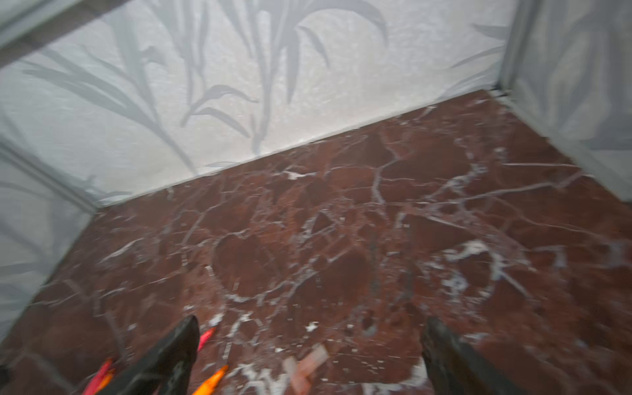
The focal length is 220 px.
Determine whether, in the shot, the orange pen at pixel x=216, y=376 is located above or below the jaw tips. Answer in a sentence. The orange pen at pixel x=216, y=376 appears below the jaw tips in the shot.
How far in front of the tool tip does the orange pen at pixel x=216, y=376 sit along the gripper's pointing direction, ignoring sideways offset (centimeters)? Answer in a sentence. The approach-axis offset between the TCP and the orange pen at pixel x=216, y=376 is 10 cm.
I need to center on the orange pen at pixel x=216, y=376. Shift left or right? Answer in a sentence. Measured against the claw, the orange pen at pixel x=216, y=376 lies left.
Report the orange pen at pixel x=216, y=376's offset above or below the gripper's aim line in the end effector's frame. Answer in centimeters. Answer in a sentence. The up/down offset of the orange pen at pixel x=216, y=376 from the tool axis, in the end effector's frame, is 23 cm down.
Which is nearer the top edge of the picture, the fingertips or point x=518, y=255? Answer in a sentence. Point x=518, y=255 is nearer the top of the picture than the fingertips.
